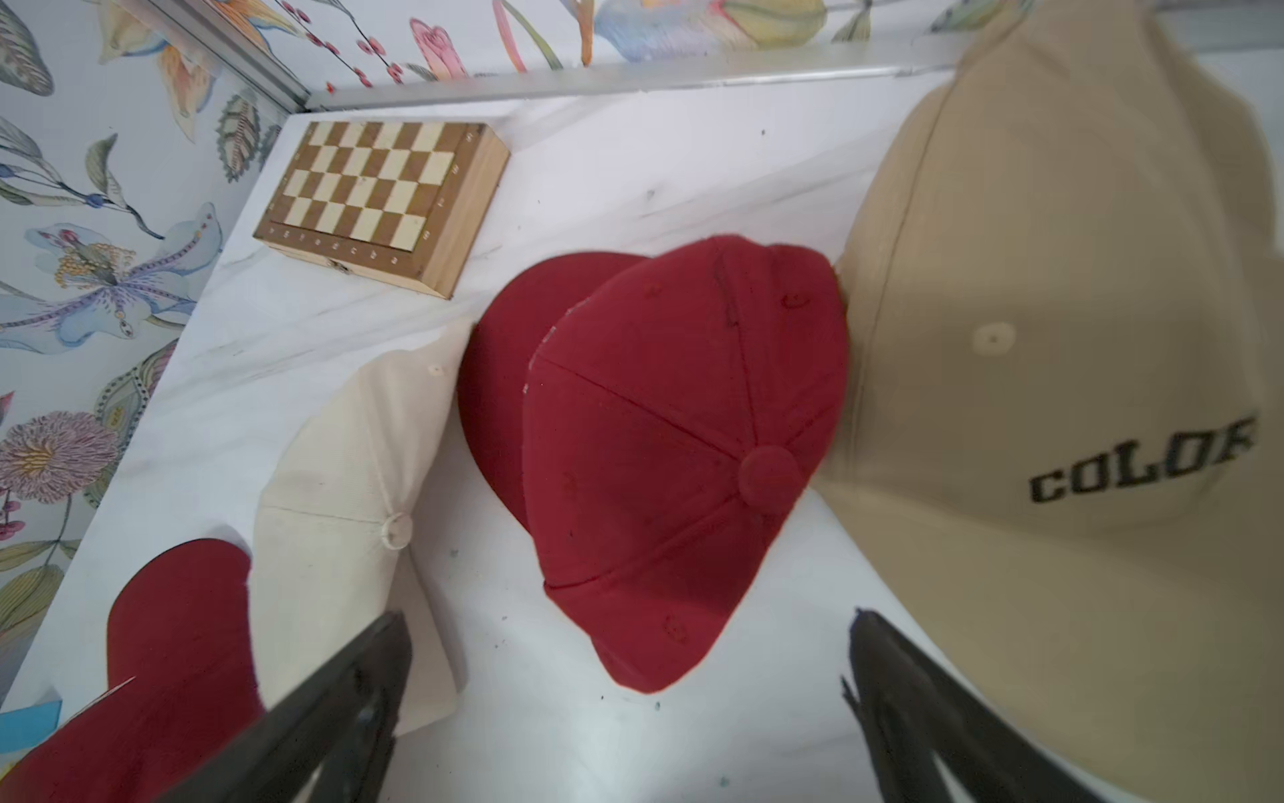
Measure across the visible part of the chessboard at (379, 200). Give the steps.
Actual span ≈ 12.3 cm
Edges: (358, 273), (402, 121)
Apparent span = √((402 - 358)² + (273 - 121)²) = 158 px
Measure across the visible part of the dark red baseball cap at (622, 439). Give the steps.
Actual span ≈ 12.8 cm
Edges: (545, 576), (738, 237)
Apparent span = √((738 - 545)² + (576 - 237)²) = 390 px
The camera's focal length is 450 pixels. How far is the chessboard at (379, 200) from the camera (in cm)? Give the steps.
Depth = focal length · actual span / apparent span = 450 · 12.3 / 158 = 35.0 cm
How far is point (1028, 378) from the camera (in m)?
0.110
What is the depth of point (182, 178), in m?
0.505
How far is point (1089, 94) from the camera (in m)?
0.099
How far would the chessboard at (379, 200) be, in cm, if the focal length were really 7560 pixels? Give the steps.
Depth = focal length · actual span / apparent span = 7560 · 12.3 / 158 = 588.5 cm
